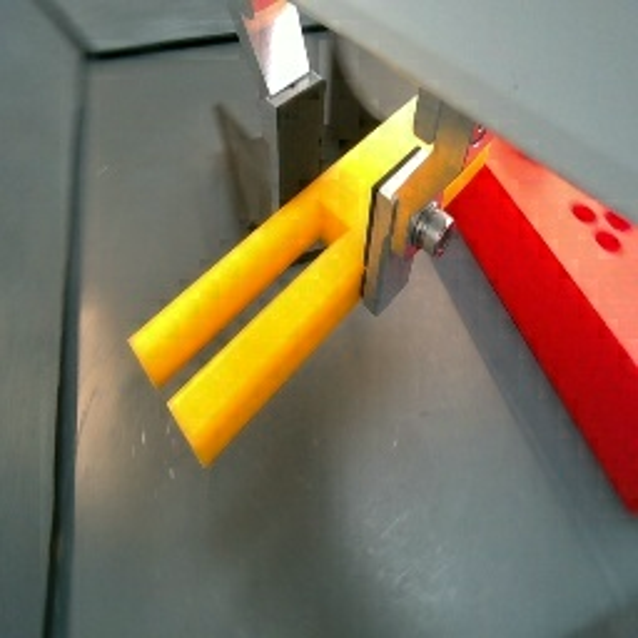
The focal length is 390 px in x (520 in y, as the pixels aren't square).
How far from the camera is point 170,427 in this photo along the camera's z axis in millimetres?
217

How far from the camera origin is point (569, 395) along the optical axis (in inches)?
8.91

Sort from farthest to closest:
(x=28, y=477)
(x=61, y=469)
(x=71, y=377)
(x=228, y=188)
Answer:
(x=228, y=188), (x=71, y=377), (x=61, y=469), (x=28, y=477)

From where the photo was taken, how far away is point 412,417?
8.83 inches

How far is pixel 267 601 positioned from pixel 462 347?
161 mm

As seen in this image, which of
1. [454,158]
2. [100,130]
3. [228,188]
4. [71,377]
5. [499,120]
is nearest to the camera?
[499,120]

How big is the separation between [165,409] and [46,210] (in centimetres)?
14.9

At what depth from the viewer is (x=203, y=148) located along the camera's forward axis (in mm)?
350

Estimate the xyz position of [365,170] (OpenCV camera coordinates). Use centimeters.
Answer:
(2.1, -4.4, 15.2)

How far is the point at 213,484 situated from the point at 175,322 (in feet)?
0.331

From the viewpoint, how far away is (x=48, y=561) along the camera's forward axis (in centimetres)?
17.3

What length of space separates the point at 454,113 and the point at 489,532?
0.163 metres

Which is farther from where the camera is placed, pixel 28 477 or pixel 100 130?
pixel 100 130

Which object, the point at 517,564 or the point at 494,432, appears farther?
the point at 494,432

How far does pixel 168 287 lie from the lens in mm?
267

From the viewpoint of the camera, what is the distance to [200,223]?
0.301 metres

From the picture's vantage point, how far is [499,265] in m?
0.265

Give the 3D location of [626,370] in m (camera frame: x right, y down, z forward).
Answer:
(0.155, 0.018, 0.191)

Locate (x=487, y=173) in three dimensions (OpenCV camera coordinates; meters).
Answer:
(0.119, -0.076, 0.264)

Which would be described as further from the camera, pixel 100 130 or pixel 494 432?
pixel 100 130

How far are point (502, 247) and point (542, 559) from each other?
0.474ft

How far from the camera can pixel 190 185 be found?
0.323 meters

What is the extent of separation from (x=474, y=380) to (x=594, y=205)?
0.379ft
